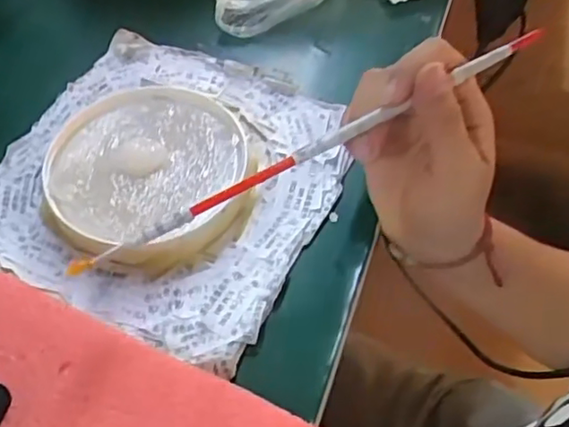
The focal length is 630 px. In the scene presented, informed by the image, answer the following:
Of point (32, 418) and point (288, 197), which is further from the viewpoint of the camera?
point (288, 197)

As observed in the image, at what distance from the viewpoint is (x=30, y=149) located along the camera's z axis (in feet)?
1.300

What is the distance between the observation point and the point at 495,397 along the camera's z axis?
571 millimetres

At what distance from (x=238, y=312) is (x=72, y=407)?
0.093m

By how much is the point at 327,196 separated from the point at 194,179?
0.078 m

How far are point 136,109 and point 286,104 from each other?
9.6 cm

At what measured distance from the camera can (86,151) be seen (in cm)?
37.5

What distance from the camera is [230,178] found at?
367 mm

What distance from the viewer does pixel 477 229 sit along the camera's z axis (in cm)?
33.9

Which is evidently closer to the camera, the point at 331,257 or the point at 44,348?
the point at 44,348

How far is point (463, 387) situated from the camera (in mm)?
591

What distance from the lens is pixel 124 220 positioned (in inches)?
13.79

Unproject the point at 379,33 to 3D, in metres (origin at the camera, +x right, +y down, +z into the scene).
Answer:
(0.070, -0.134, 0.475)

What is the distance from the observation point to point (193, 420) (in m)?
0.290

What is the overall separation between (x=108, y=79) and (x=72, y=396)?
0.225 meters

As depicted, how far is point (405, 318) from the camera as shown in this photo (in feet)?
2.137

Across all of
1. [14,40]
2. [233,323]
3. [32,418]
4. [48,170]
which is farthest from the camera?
[14,40]

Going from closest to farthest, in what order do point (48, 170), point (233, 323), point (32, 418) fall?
point (32, 418)
point (233, 323)
point (48, 170)

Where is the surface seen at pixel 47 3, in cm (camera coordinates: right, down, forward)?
(-19.2, -17.1, 50.6)

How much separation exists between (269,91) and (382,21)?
11.7 cm

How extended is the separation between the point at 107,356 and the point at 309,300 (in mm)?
108

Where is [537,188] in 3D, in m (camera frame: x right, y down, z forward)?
(0.377, -0.037, 0.968)

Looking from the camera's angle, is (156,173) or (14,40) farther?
(14,40)
